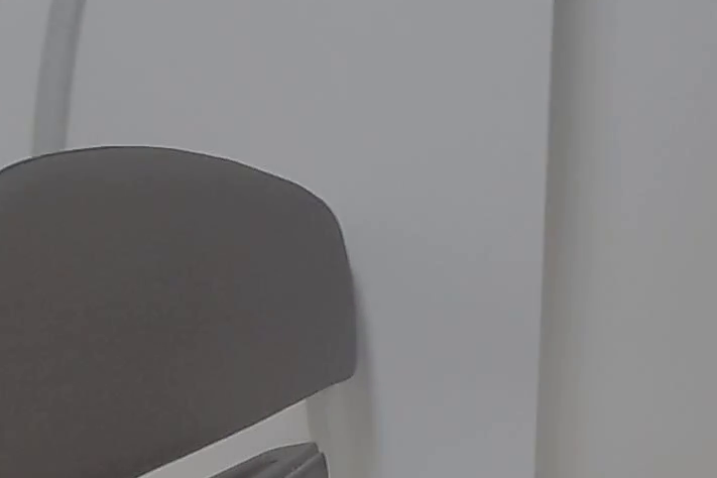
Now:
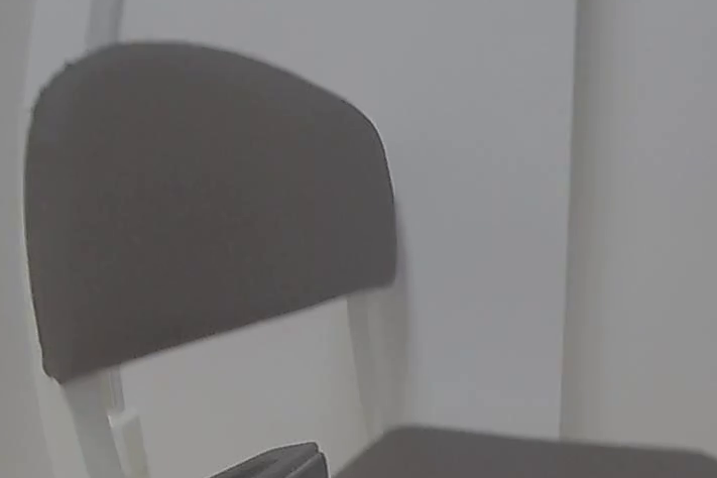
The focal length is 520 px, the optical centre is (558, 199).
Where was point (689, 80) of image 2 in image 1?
[675, 139]
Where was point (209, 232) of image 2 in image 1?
[137, 366]
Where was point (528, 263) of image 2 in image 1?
[500, 352]
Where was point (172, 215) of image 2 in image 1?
[94, 354]
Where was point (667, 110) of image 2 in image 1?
[651, 171]
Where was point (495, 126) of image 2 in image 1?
[464, 206]
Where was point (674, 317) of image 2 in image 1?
[657, 385]
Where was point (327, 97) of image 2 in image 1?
[276, 187]
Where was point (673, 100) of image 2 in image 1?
[658, 160]
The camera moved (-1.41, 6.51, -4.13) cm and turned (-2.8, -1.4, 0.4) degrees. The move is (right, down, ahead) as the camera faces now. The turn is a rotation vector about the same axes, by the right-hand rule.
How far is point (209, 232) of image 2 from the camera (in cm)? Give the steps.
Match in image 1: (137, 366)
Lens distortion: too large to triangulate
Depth by eye: about 29.4 cm
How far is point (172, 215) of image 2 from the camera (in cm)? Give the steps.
Match in image 1: (94, 354)
Lens distortion: too large to triangulate
Depth by eye: about 26.6 cm
